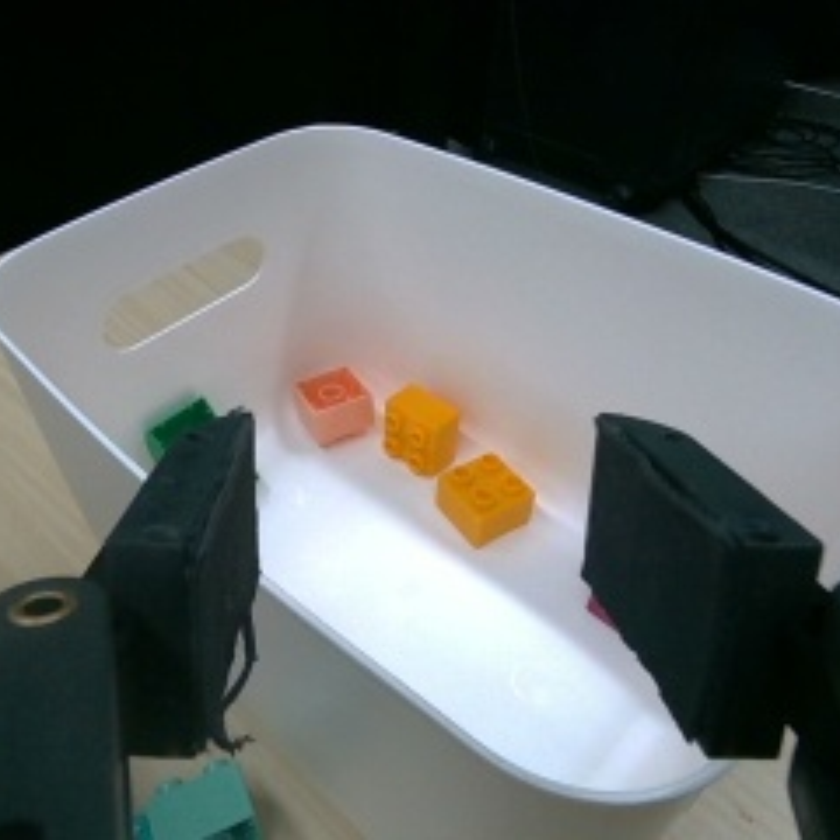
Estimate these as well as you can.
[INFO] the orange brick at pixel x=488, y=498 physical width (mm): 35
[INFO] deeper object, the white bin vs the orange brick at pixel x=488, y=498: orange brick
